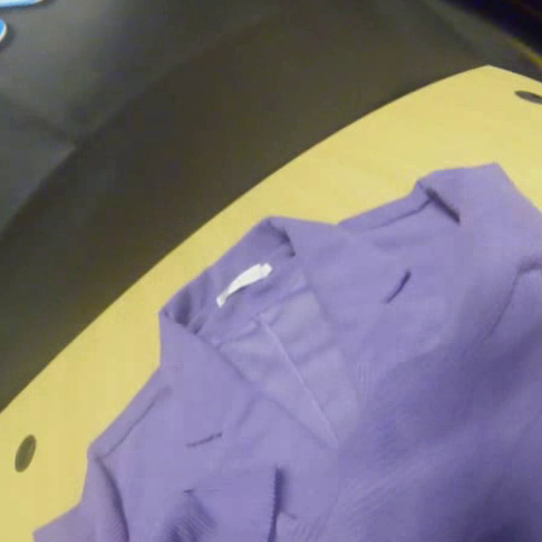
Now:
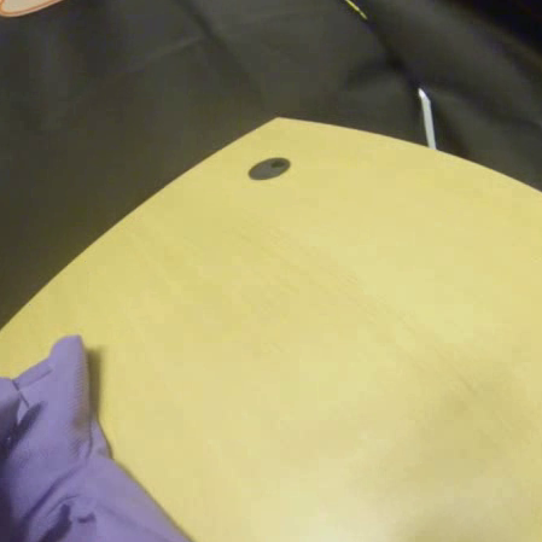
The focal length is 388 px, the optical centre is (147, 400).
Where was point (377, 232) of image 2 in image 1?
out of view
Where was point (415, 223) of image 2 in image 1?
out of view
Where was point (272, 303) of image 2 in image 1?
out of view
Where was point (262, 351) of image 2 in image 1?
out of view
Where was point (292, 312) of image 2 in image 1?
out of view
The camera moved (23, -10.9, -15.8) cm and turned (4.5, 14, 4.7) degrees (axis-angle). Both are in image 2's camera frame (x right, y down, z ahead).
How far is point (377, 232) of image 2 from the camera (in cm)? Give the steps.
Same point in image 1: out of view, so can't triangulate
Depth ≈ 24.3 cm
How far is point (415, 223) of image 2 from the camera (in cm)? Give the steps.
Same point in image 1: out of view, so can't triangulate
Depth ≈ 22.3 cm
